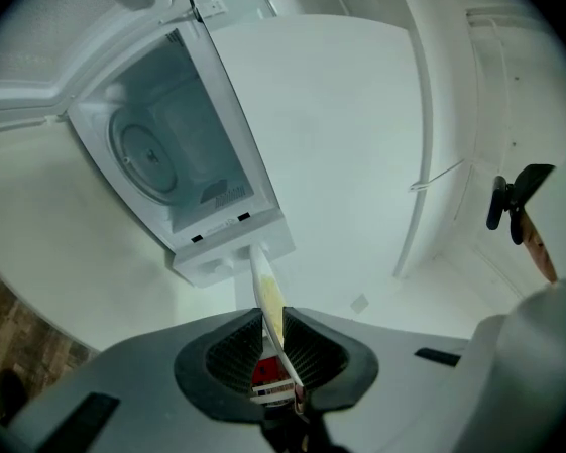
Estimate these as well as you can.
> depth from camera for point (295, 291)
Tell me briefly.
Roughly 116.7 centimeters from the viewpoint.
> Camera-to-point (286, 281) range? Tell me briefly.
107.4 centimeters from the camera.
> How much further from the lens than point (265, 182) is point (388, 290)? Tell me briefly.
About 153.1 centimeters.
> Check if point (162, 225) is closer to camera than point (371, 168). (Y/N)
Y
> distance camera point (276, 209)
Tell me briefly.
Looks like 28.8 centimeters.
